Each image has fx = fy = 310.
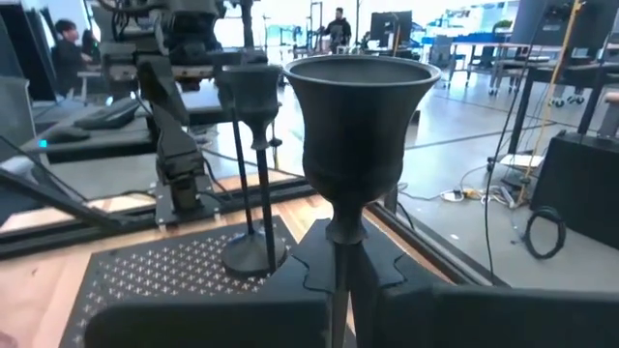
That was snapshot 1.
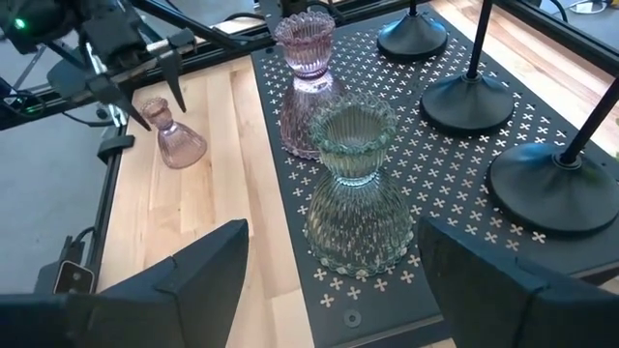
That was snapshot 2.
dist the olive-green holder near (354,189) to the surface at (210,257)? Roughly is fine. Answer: about 0.1 m
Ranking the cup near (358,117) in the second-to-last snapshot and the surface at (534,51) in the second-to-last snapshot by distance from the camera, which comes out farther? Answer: the surface at (534,51) in the second-to-last snapshot
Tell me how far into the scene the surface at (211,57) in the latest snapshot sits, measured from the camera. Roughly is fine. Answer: about 0.6 m
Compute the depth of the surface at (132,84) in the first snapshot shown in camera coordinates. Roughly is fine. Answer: about 0.4 m
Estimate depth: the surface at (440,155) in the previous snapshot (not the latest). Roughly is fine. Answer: about 3.5 m
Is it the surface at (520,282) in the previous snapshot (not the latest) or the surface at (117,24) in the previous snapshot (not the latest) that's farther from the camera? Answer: the surface at (520,282) in the previous snapshot (not the latest)
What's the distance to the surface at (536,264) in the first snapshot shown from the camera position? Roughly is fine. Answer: about 1.8 m
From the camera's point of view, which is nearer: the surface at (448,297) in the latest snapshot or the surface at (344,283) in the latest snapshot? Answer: the surface at (448,297) in the latest snapshot
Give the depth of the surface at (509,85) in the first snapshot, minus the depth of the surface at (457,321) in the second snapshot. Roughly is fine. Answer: 5.6 m
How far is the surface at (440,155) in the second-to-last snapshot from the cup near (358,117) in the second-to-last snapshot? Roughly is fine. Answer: about 3.7 m
